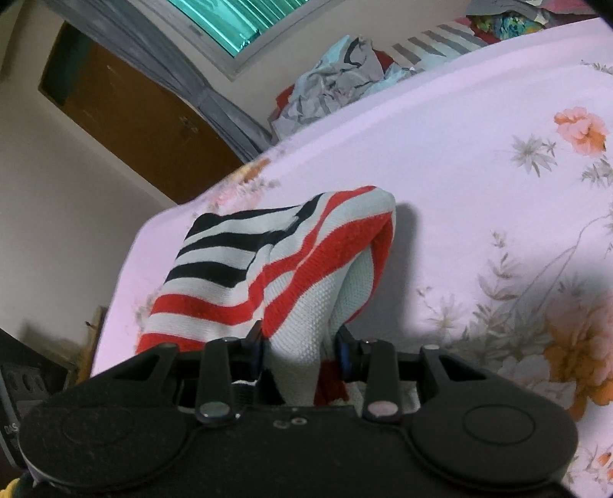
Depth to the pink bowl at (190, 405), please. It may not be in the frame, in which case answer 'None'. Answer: None
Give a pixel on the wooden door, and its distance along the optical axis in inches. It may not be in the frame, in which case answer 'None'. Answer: (127, 115), 64.3 inches
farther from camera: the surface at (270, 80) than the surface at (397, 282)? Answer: yes
